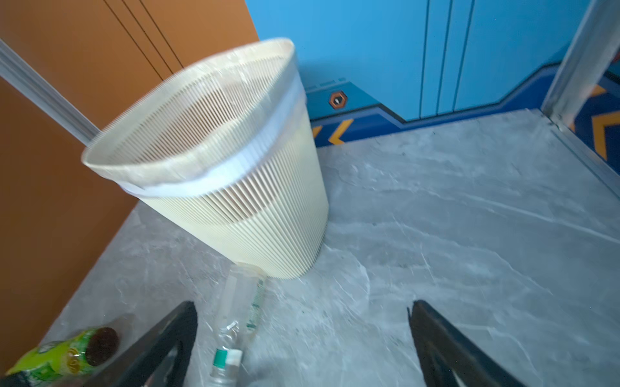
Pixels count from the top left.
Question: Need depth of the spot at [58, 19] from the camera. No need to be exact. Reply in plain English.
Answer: Measured from the camera, the spot at [58, 19] is 18 in away.

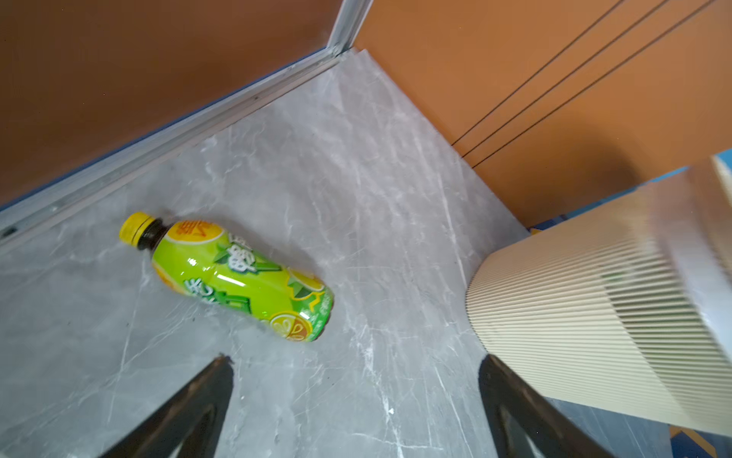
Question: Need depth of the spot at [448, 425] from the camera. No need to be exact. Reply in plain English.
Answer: Measured from the camera, the spot at [448, 425] is 14 in away.

